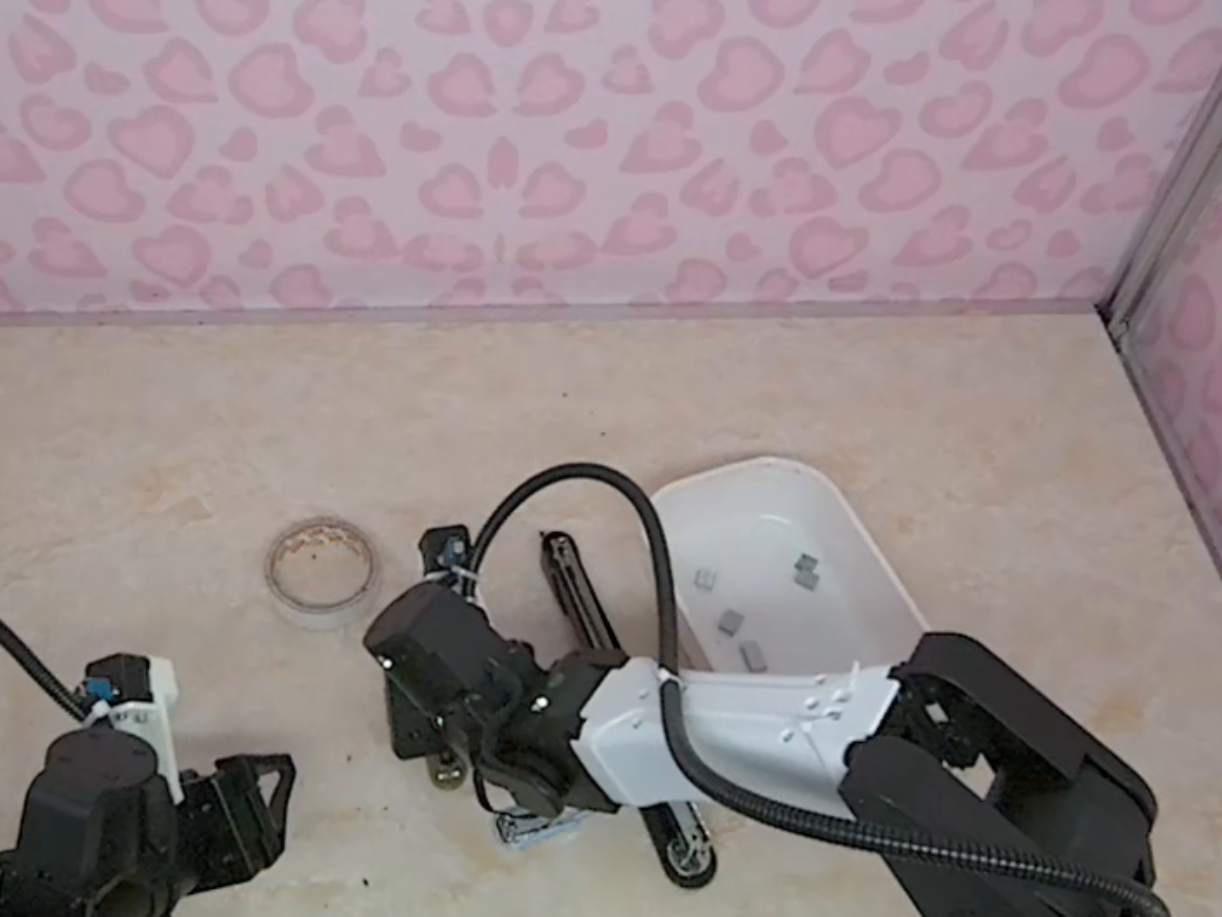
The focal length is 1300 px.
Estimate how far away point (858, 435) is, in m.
1.147
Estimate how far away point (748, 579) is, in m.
1.036
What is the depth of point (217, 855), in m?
0.751
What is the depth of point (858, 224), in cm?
119.7
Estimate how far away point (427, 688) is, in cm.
74.4
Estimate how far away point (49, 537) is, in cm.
108.6
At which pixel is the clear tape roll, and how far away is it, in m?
(318, 563), 1.056 m
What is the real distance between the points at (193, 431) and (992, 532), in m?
0.686
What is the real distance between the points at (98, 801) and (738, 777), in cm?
30.6
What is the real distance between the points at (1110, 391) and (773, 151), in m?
0.384
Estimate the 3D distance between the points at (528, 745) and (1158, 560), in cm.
65.4
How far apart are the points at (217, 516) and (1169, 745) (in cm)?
75.2
